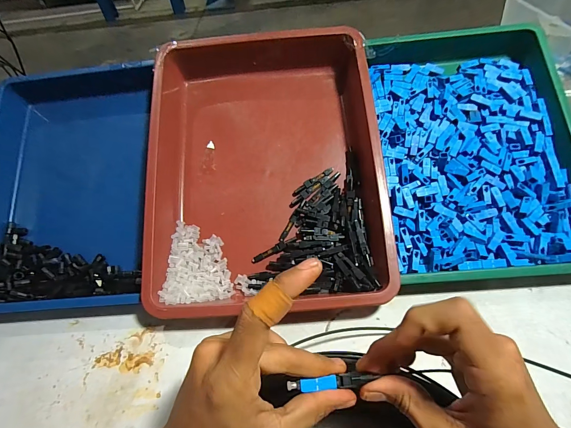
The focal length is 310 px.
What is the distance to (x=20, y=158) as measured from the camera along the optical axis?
426 millimetres

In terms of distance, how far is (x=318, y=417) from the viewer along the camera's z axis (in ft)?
0.614

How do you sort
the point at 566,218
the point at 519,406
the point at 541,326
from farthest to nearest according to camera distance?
the point at 566,218
the point at 541,326
the point at 519,406

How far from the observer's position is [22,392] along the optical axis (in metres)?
0.296

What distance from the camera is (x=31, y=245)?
386 millimetres

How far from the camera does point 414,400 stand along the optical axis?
190 millimetres

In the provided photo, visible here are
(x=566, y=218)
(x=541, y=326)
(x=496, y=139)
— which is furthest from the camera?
(x=496, y=139)

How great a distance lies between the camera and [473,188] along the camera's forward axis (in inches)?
14.43

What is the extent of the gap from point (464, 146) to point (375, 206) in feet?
0.478

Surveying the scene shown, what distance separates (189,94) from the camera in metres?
0.441

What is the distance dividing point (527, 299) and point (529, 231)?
76 mm

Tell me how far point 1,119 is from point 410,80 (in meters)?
0.549

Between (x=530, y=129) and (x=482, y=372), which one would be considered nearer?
(x=482, y=372)

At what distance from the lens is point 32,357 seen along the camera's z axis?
1.043 ft

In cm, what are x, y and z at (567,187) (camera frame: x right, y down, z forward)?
(31.9, -2.9, 35.0)

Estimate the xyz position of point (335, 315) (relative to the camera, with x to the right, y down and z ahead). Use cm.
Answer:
(5.5, 11.3, 33.0)

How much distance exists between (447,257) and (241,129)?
30.4 cm

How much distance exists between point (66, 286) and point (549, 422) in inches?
18.02

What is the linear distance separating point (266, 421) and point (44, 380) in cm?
27.4

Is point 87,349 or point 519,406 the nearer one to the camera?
point 519,406

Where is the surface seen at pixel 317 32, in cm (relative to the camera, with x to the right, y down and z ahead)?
(4.1, -23.4, 41.4)

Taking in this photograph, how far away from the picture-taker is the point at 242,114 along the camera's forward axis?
1.430 ft

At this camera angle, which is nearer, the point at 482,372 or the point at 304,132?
the point at 482,372
